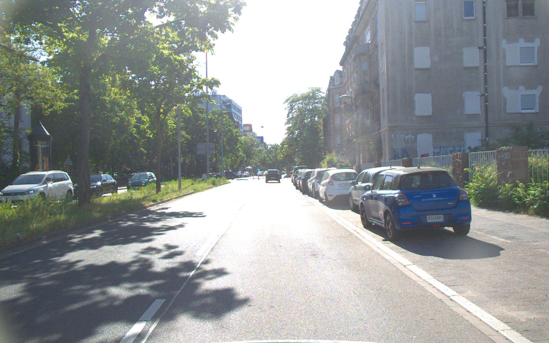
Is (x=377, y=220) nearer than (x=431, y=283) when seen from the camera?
No

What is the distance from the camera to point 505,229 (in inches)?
406

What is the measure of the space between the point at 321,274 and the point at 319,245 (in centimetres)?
260

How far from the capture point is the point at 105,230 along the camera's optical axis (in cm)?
1153

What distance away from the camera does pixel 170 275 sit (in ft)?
21.8

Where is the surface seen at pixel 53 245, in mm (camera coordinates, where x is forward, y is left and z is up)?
(9213, 4499, -1455)

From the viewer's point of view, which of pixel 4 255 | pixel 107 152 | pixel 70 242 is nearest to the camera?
pixel 4 255

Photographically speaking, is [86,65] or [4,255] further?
[86,65]

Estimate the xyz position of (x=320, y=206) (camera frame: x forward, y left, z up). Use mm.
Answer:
(18979, -1724, -1476)

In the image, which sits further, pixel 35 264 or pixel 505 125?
pixel 505 125

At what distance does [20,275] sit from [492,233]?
29.2ft

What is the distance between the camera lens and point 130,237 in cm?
1033

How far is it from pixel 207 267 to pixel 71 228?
5479mm

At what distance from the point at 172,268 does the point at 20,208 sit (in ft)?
22.7

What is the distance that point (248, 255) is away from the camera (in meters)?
8.17

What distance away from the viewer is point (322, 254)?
8.30 metres

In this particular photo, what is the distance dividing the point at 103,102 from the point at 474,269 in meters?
49.1

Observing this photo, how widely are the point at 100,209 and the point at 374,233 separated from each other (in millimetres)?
8599

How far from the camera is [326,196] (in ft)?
65.9

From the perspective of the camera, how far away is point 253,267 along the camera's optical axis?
716 centimetres

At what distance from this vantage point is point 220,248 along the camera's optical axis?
8993 millimetres

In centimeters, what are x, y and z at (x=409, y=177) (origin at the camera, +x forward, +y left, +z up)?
(989, -279, -17)

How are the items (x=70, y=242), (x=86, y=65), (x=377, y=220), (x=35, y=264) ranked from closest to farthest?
(x=35, y=264), (x=70, y=242), (x=377, y=220), (x=86, y=65)
